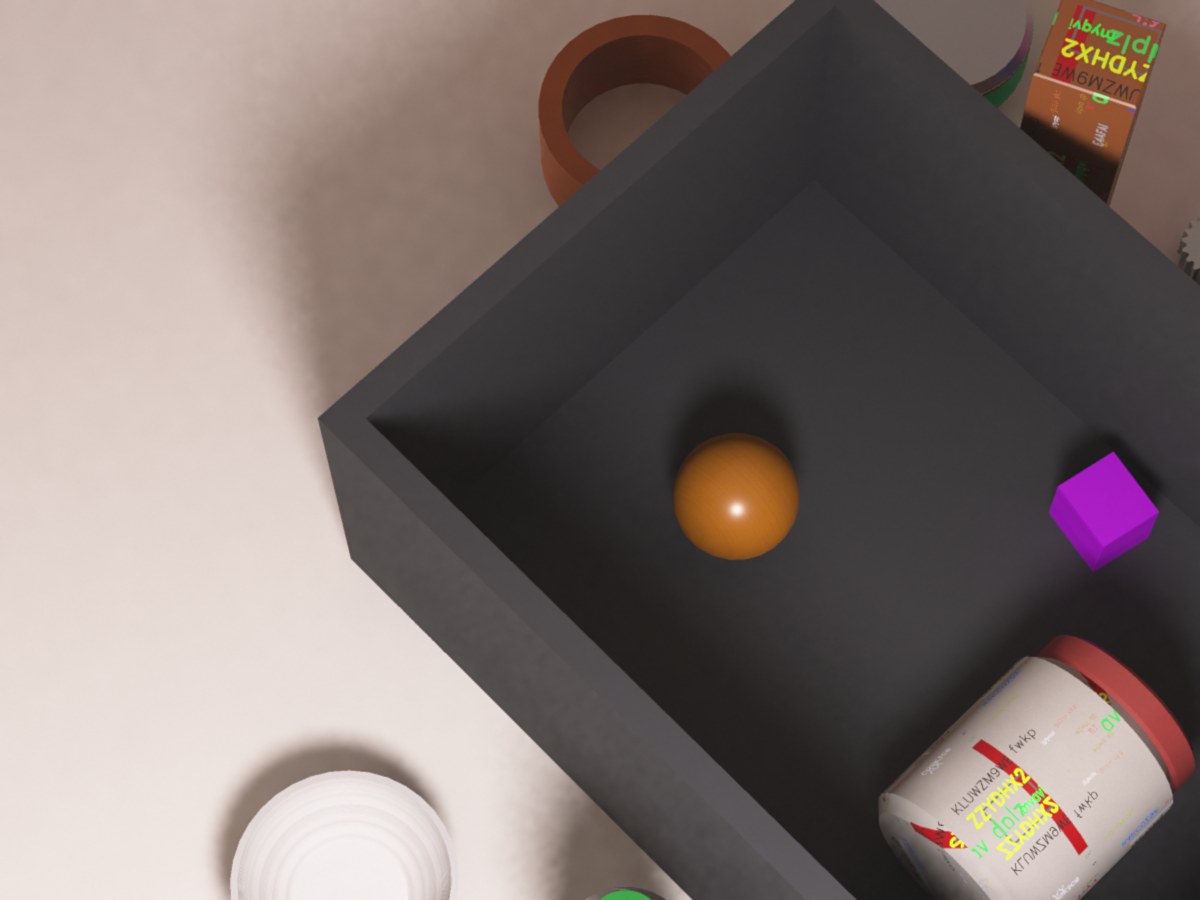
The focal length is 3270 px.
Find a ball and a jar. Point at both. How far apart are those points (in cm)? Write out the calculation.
Ball: pixel (736, 496), depth ~ 143.4 cm
Jar: pixel (1039, 781), depth ~ 134.9 cm
Gap across the image ~ 16.8 cm
Depth gap = 143.4 - 134.9 = 8.5 cm
Straight-line distance = sqrt(gap across the image**2 + depth gap**2) = sqrt(16.8**2 + 8.5**2) = 18.8 cm
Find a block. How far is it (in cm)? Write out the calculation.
Position in the image: (1103, 511)
Edge pixels: (1076, 475), (1130, 548)
Apparent size = sqrt((1130 - 1076)**2 + (548 - 475)**2) = 91 px
Real size ~ 4.2 cm
Distance = focal length * real size / apparent size = 3270 * 4.2 / 91 = 150.9 cm
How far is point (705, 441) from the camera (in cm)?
146.2
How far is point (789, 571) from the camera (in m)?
1.479
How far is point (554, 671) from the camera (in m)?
1.316
